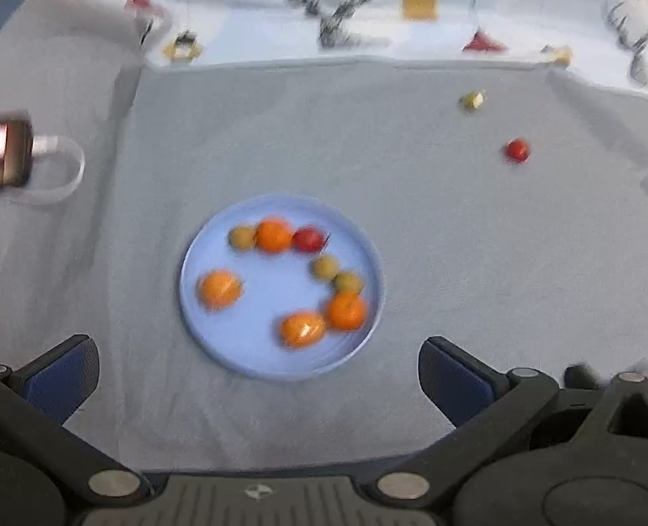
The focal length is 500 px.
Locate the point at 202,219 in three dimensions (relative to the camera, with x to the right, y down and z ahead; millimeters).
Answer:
(-130, -47, 518)

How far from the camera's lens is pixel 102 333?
42.7cm

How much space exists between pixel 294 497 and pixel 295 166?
53.4 centimetres

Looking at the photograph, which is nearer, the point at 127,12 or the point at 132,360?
the point at 132,360

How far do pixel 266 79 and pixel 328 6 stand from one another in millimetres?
192

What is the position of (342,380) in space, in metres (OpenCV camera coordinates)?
(0.019, 0.110, 0.453)

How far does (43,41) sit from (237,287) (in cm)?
32.7

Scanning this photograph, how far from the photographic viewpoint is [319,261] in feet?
1.623

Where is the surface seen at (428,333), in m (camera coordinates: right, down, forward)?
(0.106, 0.071, 0.488)

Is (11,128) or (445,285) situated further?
(445,285)

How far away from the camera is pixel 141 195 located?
0.521 metres

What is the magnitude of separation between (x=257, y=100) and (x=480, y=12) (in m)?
0.436

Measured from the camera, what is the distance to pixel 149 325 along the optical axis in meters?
0.450

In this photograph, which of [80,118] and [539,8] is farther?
[539,8]

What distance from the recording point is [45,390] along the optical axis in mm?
97

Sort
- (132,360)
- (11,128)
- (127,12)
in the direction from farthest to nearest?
(127,12), (132,360), (11,128)

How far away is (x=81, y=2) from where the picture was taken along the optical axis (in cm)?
43.4

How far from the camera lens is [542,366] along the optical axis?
18.91 inches

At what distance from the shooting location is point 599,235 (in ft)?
1.885

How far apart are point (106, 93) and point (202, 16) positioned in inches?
11.71

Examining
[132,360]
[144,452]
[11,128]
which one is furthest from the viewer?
[132,360]

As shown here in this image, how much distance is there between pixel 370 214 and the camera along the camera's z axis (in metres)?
0.552

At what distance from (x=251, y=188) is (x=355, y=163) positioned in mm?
130
